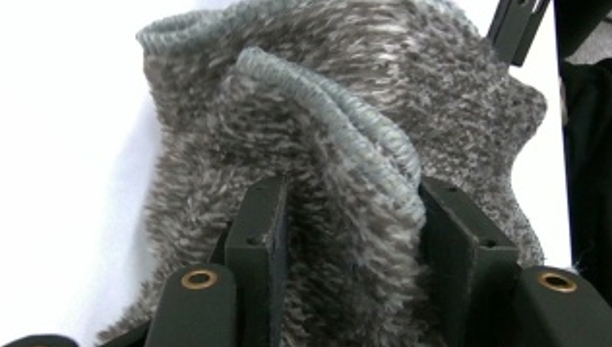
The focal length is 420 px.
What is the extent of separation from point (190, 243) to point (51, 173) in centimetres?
7.7

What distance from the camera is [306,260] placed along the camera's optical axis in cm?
10.6

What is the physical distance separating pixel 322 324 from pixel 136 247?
8.9 centimetres

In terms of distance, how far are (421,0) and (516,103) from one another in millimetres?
49

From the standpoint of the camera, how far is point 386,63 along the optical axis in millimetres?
103

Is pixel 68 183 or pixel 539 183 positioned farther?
pixel 539 183

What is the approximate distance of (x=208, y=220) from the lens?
4.74 inches

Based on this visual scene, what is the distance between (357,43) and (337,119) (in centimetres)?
2.4

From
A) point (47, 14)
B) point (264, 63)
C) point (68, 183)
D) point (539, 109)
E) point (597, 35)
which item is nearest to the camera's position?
point (264, 63)

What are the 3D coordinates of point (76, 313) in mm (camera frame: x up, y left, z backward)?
(-49, 81, -147)

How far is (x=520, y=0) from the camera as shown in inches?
5.62

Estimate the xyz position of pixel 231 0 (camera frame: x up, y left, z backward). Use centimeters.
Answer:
(8.1, 3.5, -19.9)

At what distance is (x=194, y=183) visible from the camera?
0.139 meters

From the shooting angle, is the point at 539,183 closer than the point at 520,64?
No

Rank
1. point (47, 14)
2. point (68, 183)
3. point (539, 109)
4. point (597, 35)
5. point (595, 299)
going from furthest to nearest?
1. point (597, 35)
2. point (47, 14)
3. point (68, 183)
4. point (539, 109)
5. point (595, 299)

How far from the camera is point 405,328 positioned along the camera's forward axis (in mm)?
86

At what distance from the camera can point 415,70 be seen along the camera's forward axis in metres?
0.106

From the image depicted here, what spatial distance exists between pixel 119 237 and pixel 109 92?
6.1cm

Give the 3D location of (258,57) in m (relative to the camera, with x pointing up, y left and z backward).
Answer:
(0.029, 0.012, -0.107)

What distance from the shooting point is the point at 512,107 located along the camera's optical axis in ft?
0.430

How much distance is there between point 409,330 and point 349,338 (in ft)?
0.055

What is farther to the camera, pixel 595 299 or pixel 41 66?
pixel 41 66

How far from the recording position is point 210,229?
0.388 feet
